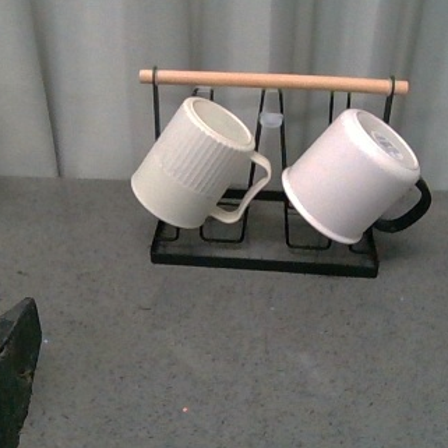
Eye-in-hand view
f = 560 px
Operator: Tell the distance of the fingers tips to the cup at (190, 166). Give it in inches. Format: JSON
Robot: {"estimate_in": 15.0}
